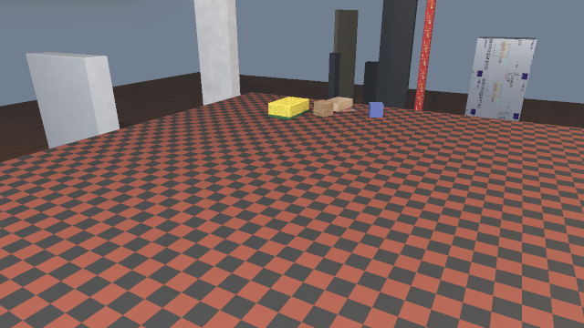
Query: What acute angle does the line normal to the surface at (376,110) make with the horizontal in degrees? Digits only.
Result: 0
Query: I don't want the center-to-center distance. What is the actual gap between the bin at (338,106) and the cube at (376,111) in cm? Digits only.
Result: 8.7
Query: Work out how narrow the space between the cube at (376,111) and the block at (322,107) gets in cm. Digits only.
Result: 10.2
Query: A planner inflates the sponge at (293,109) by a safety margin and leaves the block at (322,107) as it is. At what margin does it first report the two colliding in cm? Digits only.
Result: 2.9
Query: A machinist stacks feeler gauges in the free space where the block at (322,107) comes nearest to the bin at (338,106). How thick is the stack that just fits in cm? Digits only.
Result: 4.0
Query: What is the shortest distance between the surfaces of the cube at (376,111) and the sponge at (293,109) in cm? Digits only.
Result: 17.3
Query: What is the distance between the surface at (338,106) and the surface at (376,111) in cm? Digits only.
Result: 12.1
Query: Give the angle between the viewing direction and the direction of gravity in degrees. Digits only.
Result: 69
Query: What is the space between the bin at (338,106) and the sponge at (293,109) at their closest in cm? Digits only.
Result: 5.5
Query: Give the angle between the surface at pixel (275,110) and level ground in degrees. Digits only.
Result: 89
